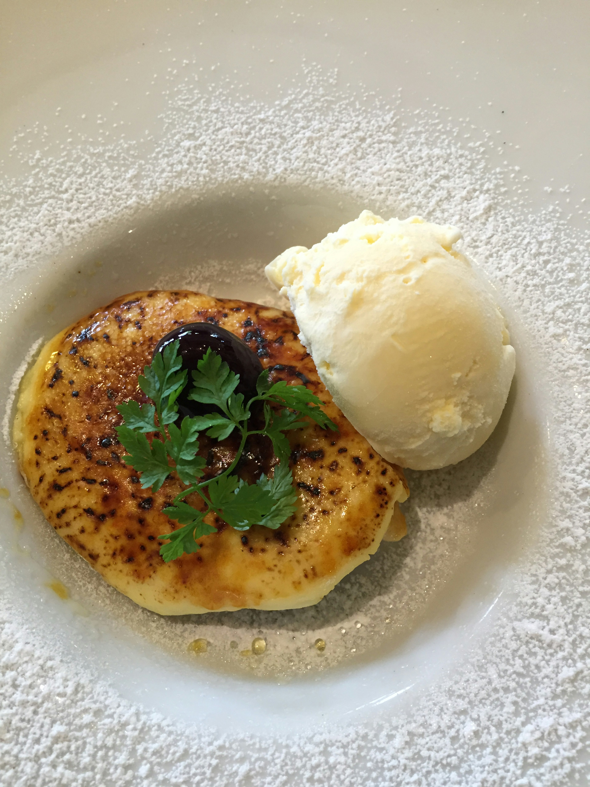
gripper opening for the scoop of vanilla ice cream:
55 mm.
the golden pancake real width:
87 mm.
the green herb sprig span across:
43 mm.
